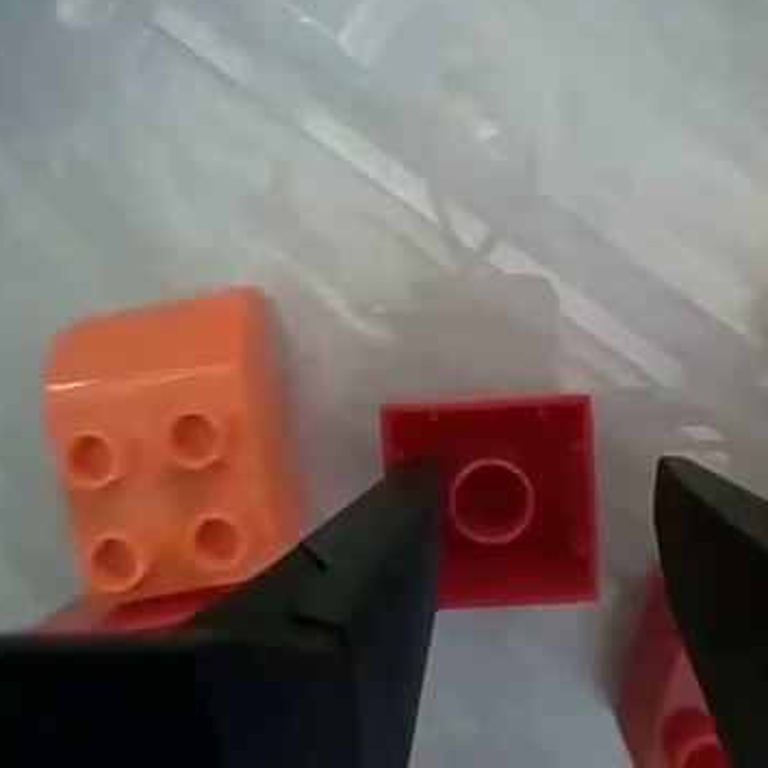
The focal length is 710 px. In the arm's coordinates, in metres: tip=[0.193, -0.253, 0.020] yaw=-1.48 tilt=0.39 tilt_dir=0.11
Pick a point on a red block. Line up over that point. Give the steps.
Red block: at (508, 445)
Spot straight below the gripper: (541, 497)
Gap right in the picture ≈ -0.005 m
Gap up in the picture ≈ 0.008 m
Picture right, in the arm's axes = (cos(yaw), sin(yaw)) = (cos(-1.48), sin(-1.48)) = (0.091, -0.996)
Picture up, in the arm's axes = (-sin(yaw), cos(yaw)) = (0.996, 0.091)
Move = gap right * picture right + gap up * picture up = -0.005 * (0.091, -0.996) + 0.008 * (0.996, 0.091) = (0.008, 0.006) m
Target = tip + move = (0.193, -0.253) + (0.008, 0.006) = (0.201, -0.247) m
Distance to move = sqrt(0.008^2 + 0.006^2) = 0.010 m
Already lined up (within 0.02 m)? 0.010 < 0.02, so yes
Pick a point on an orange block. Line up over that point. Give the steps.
Orange block: at (161, 385)
Spot straight below the gripper: (541, 497)
Gap right in the picture ≈ -0.058 m
Gap up in the picture ≈ 0.016 m
Picture right, in the arm's axes = (cos(yaw), sin(yaw)) = (cos(-1.48), sin(-1.48)) = (0.091, -0.996)
Picture up, in the arm's axes = (-sin(yaw), cos(yaw)) = (0.996, 0.091)
Move = gap right * picture right + gap up * picture up = -0.058 * (0.091, -0.996) + 0.016 * (0.996, 0.091) = (0.011, 0.059) m
Target = tip + move = (0.193, -0.253) + (0.011, 0.059) = (0.204, -0.194) m
Distance to move = sqrt(0.011^2 + 0.059^2) = 0.060 m
Already lined up (within 0.02 m)? 0.060 >= 0.02, so no
